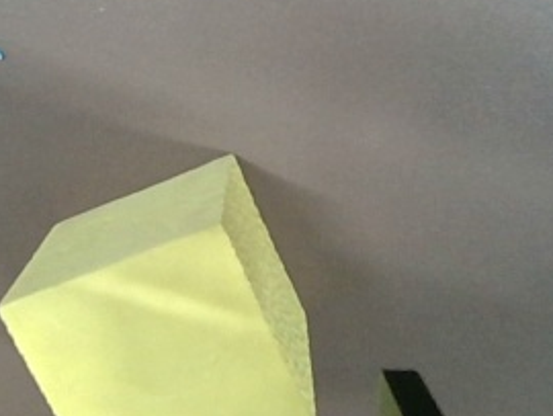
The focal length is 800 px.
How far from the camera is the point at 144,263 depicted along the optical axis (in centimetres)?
19.8

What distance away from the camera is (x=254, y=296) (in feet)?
0.659

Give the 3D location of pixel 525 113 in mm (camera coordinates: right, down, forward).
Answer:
(74, -29, 244)

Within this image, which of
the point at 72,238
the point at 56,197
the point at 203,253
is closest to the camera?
the point at 203,253

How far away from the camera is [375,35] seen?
0.236 metres

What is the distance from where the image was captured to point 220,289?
0.200 meters

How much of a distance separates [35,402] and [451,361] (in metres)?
0.142

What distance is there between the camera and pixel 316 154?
0.817 feet

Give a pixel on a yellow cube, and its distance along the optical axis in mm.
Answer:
(158, 347), 206 mm

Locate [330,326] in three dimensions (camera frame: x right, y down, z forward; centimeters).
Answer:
(1.7, 3.8, 26.9)

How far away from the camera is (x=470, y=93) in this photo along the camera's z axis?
0.242 meters

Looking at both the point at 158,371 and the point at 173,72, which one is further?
the point at 173,72

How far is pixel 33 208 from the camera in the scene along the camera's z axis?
256 millimetres

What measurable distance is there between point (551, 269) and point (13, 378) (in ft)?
0.599

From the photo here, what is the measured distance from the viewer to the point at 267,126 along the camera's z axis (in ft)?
0.807

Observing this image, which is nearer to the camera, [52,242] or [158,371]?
[158,371]

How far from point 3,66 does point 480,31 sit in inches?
5.74

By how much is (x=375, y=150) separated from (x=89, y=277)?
9.8cm
